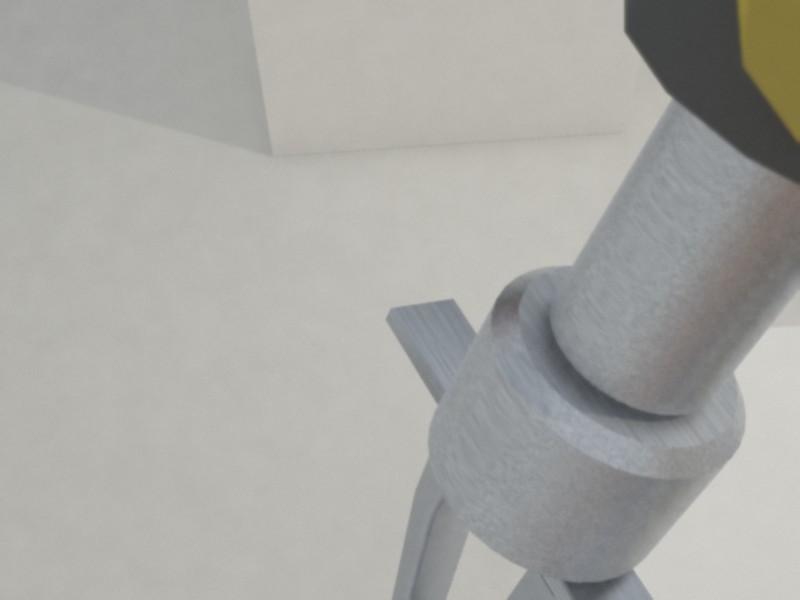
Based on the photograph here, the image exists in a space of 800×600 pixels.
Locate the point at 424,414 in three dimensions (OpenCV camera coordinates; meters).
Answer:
(0.035, 0.164, 1.635)

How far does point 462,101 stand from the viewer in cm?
179.7

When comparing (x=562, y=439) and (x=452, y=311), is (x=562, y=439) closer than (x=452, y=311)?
Yes

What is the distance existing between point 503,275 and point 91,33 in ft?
2.865

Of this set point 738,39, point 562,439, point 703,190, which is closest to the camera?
point 738,39

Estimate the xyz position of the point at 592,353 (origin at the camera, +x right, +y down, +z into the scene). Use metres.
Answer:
(0.041, 0.011, 0.244)

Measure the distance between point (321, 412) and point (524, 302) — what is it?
4.563 feet

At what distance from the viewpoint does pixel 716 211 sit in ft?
0.698

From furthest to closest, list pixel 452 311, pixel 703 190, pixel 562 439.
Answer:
pixel 452 311
pixel 562 439
pixel 703 190

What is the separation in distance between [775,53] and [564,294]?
0.101 m

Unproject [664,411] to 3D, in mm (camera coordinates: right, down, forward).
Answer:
(57, 24, 246)

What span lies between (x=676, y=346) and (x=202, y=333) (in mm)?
1516

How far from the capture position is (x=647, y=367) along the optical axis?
0.781 ft

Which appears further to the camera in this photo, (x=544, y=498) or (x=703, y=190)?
(x=544, y=498)

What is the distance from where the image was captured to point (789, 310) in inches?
67.72

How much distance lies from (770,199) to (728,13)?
0.041 metres

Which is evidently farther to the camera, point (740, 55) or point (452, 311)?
point (452, 311)

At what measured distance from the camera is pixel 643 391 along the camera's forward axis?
24.2 cm

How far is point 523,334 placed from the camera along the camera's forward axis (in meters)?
0.255

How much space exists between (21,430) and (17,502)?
109mm

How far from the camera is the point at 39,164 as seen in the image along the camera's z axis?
187.3cm

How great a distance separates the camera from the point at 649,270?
0.744 feet

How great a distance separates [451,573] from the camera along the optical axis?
1.143 ft
